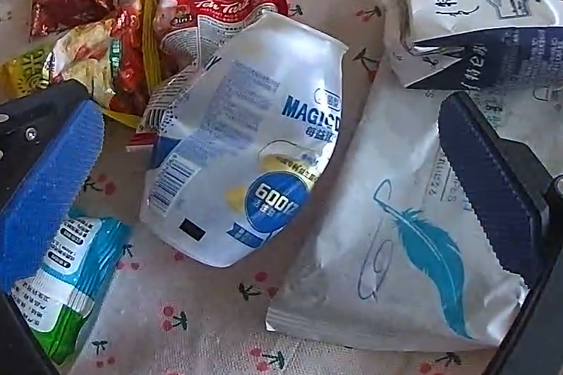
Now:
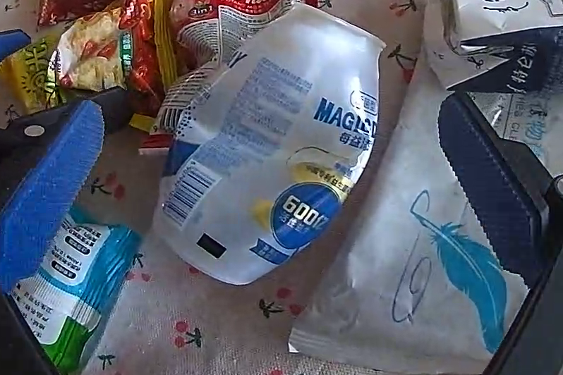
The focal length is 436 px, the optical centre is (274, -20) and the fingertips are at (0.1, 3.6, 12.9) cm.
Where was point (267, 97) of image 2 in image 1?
[239, 95]
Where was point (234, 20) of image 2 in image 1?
[212, 28]
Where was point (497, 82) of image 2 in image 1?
[451, 80]
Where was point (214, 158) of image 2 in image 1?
[193, 152]
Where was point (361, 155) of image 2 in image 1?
[326, 147]
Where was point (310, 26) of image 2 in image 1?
[278, 32]
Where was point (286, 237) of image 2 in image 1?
[260, 222]
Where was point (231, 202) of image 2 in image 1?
[209, 190]
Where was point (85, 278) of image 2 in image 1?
[79, 267]
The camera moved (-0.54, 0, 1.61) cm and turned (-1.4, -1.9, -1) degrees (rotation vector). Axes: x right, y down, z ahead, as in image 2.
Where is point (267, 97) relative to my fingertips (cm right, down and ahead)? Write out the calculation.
In image 1: (239, 95)
Lens distortion: too large to triangulate
Estimated depth: about 13.0 cm
Right of the camera = (x - centre x) * depth / focal length = (267 - 274) * 13.0 / 436 = -0.2 cm
Down from the camera = (y - centre y) * depth / focal length = (97 - (-20)) * 13.0 / 436 = 3.5 cm
Offset = (right, down, depth) - fingertips = (-0.2, 3.5, 13.0) - (0.1, 3.6, 12.9) = (-0.3, -0.1, 0.1) cm
Between the fingers? yes
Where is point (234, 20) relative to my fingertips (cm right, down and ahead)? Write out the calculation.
In image 1: (212, 28)
Lens distortion: small
Corrected for the turn = (212, 28) rotated by (1.4, 1.9, 1) degrees = (226, 16)
Shift in x = 226 - 234 = -8 px, too small to triangulate
Estimated depth: about 18.1 cm
Right of the camera = (x - centre x) * depth / focal length = (234 - 274) * 18.1 / 436 = -1.7 cm
Down from the camera = (y - centre y) * depth / focal length = (20 - (-20)) * 18.1 / 436 = 1.7 cm
Offset = (right, down, depth) - fingertips = (-1.7, 1.7, 18.1) - (0.1, 3.6, 12.9) = (-1.8, -1.9, 5.2) cm
Between the fingers? no
